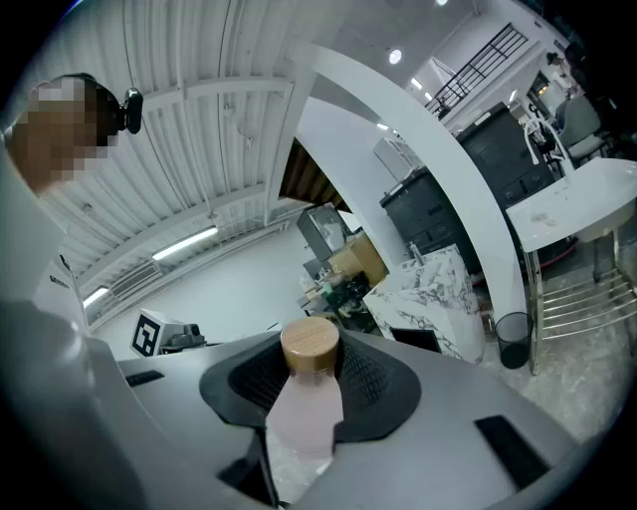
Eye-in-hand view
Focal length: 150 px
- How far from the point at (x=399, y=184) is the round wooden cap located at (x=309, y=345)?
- 4.3 ft
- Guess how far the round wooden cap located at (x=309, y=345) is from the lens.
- 0.3 ft
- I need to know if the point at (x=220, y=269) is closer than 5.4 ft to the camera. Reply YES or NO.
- NO
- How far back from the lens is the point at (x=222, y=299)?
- 9.8 ft
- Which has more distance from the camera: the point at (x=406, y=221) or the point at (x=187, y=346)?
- The point at (x=406, y=221)
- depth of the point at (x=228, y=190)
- 7.0 ft
